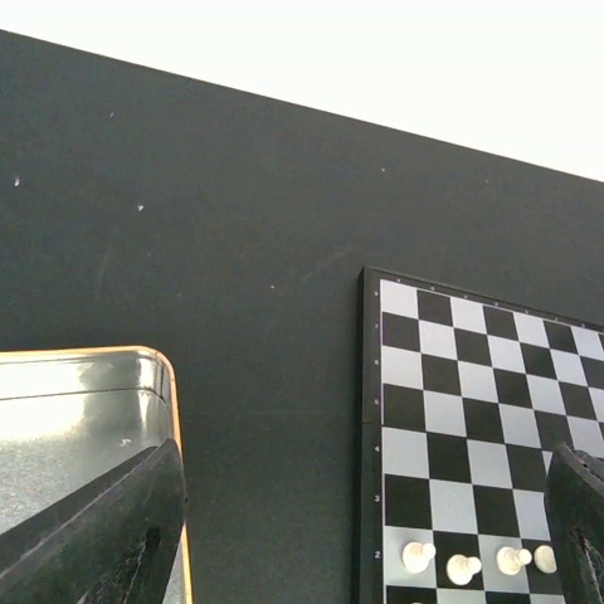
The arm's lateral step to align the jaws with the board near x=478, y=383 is 3.3 in to the right.
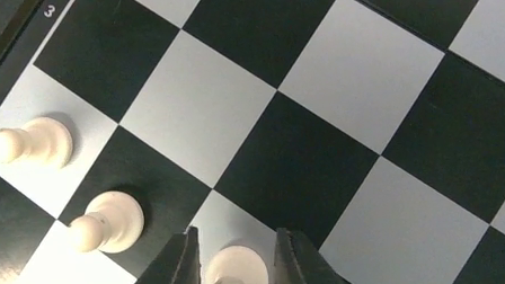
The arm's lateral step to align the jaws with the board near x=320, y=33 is 0.9 in to the right.
